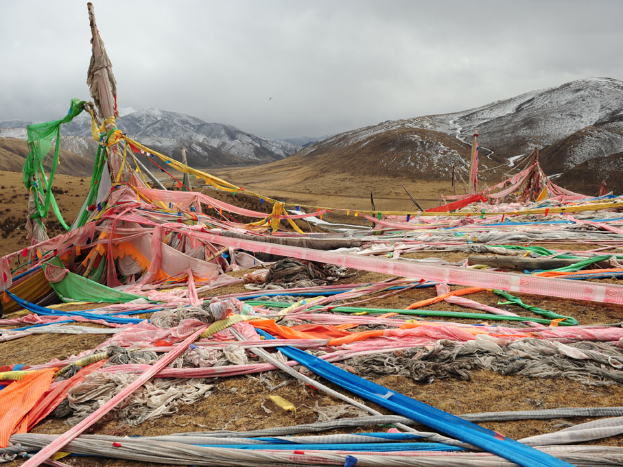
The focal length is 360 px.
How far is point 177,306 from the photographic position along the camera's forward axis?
16.6 ft

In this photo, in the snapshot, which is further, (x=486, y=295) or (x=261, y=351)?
(x=486, y=295)

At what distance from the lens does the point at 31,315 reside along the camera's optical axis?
209 inches

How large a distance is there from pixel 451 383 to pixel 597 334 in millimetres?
1349

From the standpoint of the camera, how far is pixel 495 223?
10.0 metres

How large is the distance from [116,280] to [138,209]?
4.88 feet

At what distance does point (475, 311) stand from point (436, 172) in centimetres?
5008

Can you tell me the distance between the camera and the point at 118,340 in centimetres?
361

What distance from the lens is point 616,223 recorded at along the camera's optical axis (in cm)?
789

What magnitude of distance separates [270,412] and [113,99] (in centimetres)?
855

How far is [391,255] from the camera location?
6656 millimetres

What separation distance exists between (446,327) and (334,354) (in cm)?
100

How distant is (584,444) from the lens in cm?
182

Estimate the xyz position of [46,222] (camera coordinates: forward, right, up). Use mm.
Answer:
(21263, -15084, 624)

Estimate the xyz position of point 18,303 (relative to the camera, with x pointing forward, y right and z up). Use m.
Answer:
(6.42, -5.01, -1.20)

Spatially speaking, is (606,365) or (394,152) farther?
(394,152)

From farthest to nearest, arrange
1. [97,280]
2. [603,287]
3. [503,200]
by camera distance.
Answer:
[503,200], [97,280], [603,287]

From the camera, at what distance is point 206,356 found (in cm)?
307

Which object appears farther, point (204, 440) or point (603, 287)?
point (603, 287)

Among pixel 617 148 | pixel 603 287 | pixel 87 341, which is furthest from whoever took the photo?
pixel 617 148

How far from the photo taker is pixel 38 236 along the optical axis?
335 inches

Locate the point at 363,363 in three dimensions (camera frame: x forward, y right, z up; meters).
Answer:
(2.81, 0.40, -1.01)

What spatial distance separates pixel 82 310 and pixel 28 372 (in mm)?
2831
